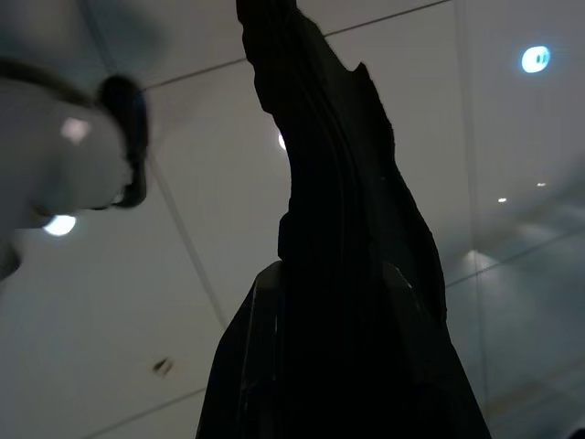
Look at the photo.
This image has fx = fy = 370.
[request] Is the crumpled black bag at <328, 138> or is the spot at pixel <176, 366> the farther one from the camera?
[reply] the spot at pixel <176, 366>
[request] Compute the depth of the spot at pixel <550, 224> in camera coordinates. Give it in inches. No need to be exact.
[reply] 33 inches
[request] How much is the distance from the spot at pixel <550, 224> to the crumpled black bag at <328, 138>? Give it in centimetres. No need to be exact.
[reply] 95 centimetres
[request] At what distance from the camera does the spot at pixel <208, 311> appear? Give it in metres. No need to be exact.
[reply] 0.70 metres
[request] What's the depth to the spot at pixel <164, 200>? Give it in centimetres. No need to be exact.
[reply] 61 centimetres
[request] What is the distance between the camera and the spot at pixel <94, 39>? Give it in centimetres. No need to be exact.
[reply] 54 centimetres
